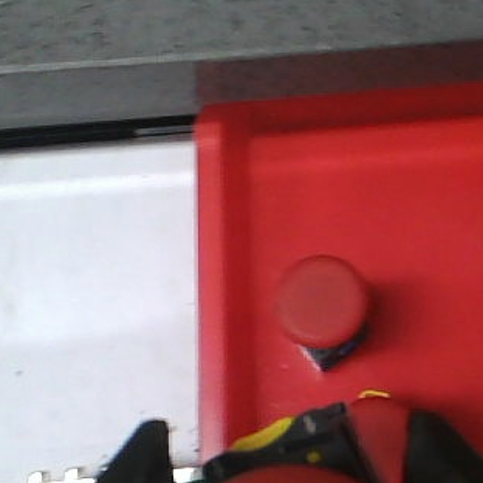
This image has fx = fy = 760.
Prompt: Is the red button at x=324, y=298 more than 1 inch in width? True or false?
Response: true

